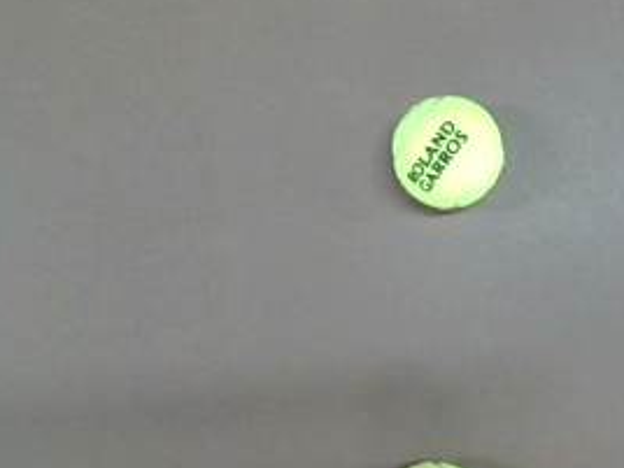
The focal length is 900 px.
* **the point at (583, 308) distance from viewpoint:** 0.569 m
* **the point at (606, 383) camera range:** 0.564 m
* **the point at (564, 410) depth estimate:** 0.568 m
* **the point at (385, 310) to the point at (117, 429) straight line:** 0.195 m
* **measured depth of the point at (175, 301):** 0.613 m
